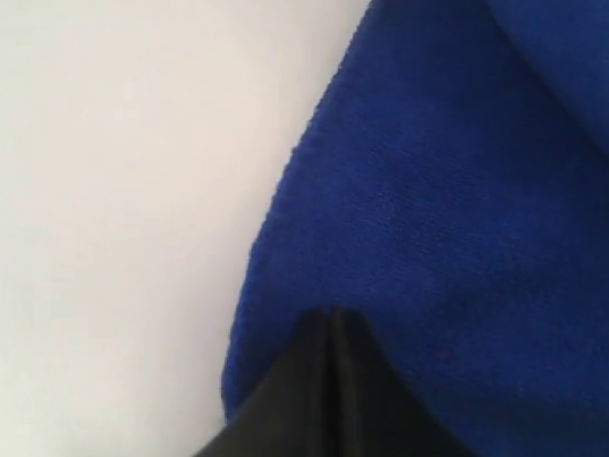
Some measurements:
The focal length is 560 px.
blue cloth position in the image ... x=506, y=206
